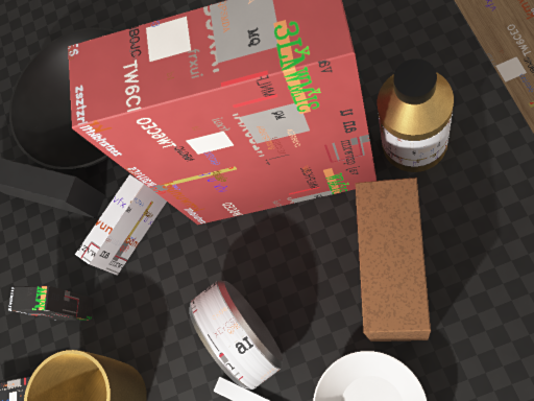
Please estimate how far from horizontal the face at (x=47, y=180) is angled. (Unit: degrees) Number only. 0
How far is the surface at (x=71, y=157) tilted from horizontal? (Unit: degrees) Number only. 43
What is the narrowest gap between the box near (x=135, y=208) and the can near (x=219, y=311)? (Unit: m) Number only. 0.096
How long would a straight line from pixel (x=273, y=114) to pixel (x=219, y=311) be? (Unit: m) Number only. 0.157
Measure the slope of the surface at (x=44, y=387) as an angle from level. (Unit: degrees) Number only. 87
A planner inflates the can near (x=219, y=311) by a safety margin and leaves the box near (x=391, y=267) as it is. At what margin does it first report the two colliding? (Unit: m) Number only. 0.069
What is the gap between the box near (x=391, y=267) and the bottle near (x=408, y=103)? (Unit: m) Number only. 0.034
